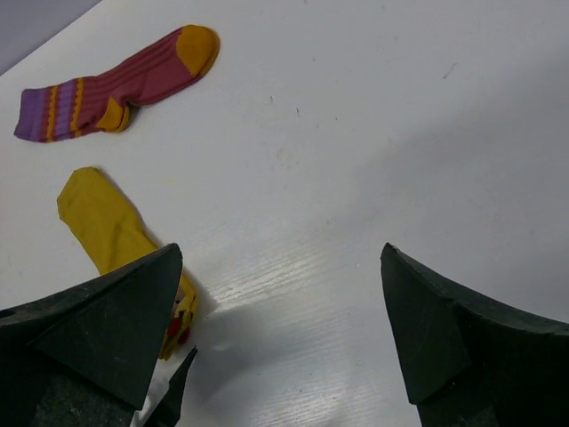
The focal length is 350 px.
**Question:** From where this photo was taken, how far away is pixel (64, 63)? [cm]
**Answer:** I'd say 51.8 cm.

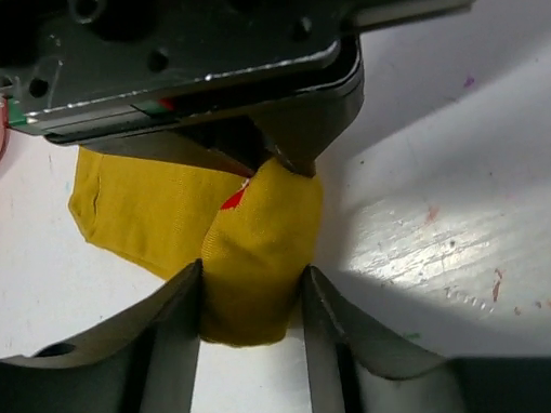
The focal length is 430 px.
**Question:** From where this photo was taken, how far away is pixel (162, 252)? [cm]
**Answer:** I'd say 20.0 cm.

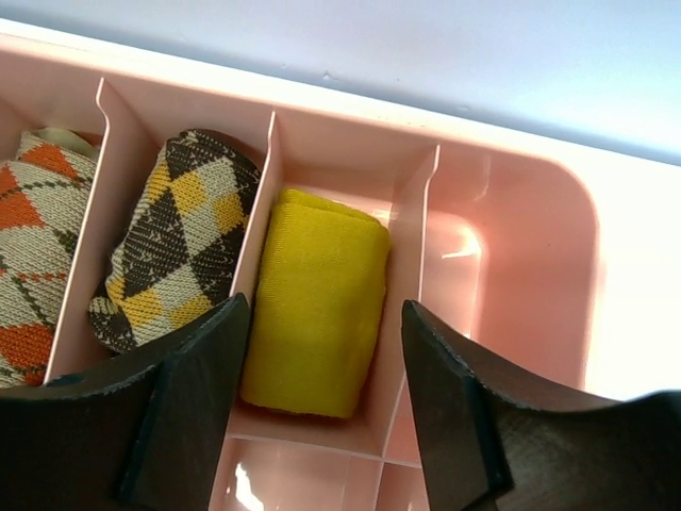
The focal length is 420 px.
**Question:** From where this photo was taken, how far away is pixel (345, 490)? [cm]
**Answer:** I'd say 20.3 cm.

